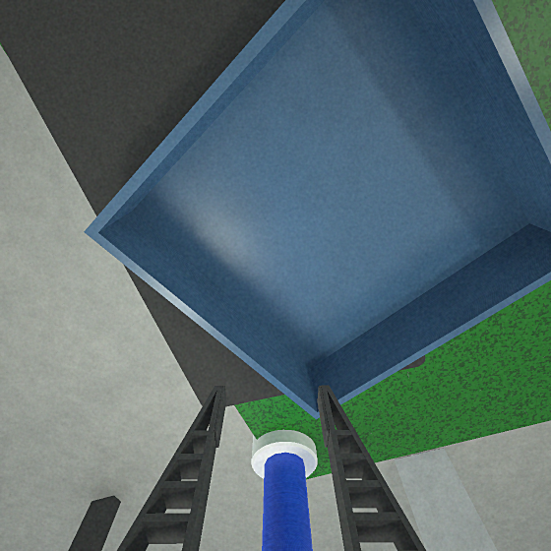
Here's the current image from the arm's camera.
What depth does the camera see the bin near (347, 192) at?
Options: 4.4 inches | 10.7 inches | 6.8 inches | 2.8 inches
10.7 inches
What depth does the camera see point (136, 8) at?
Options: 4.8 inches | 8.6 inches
8.6 inches
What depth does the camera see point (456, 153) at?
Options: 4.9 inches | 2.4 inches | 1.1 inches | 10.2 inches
10.2 inches
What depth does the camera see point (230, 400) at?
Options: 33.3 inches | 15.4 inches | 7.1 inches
15.4 inches
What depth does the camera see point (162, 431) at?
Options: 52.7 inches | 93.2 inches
52.7 inches
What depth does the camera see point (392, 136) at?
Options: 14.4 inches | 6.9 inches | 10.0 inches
10.0 inches
